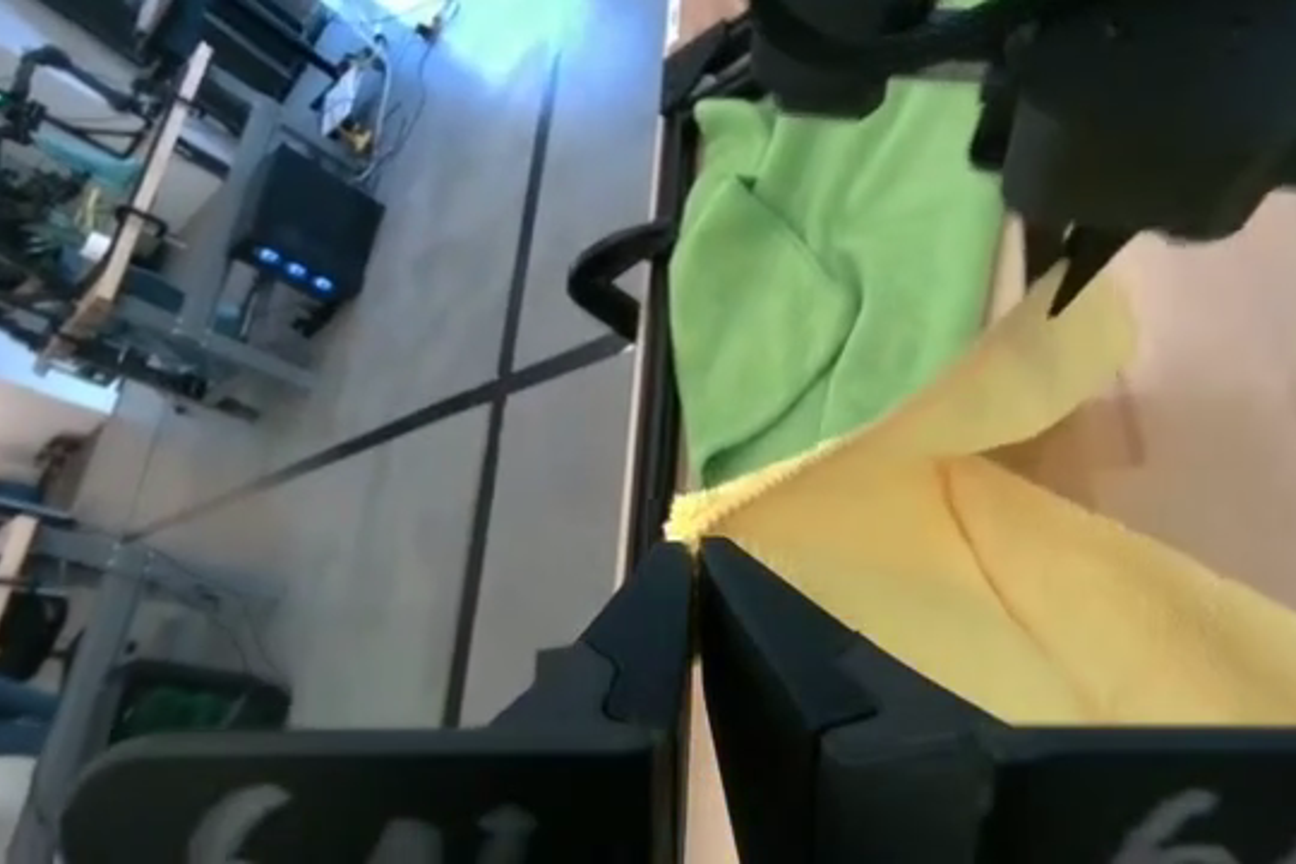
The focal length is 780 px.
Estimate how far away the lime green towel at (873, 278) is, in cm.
46.5
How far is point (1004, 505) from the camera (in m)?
0.32
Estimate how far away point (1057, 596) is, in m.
0.30
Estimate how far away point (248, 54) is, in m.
3.98
